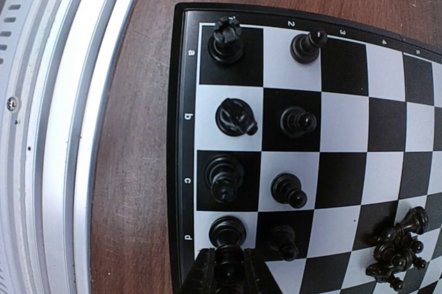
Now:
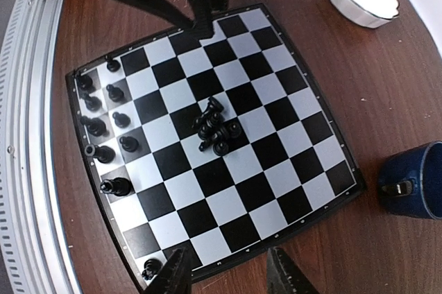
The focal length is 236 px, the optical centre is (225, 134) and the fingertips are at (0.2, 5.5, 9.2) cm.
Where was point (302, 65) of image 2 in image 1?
out of view
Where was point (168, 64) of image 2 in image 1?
[393, 110]
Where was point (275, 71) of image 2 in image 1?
out of view
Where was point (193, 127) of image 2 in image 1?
[377, 241]
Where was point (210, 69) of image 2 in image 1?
[430, 153]
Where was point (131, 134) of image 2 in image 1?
[292, 218]
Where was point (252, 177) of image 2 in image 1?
out of view
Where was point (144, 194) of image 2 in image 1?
out of view
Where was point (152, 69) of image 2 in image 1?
[369, 105]
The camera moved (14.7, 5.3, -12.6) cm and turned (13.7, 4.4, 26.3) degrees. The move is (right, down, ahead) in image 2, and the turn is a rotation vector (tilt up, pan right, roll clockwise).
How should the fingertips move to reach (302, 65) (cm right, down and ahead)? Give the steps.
Match in image 1: out of view, so can't triangulate
Estimated depth ≈ 26.9 cm
Right of the camera ≈ 9.4 cm
Down from the camera ≈ -8.4 cm
Offset = (right, down, depth) − fingertips = (9.4, -8.4, 26.9) − (0.2, 5.5, 9.2) = (9.2, -13.9, 17.7) cm
Between the fingers? no
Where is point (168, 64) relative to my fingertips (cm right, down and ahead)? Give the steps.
Match in image 1: (393, 110)
Lens distortion: too large to triangulate
Estimated depth ≈ 25.6 cm
Right of the camera ≈ -6.5 cm
Down from the camera ≈ -8.0 cm
Offset = (right, down, depth) − fingertips = (-6.5, -8.0, 25.6) − (0.2, 5.5, 9.2) = (-6.7, -13.5, 16.4) cm
Between the fingers? no
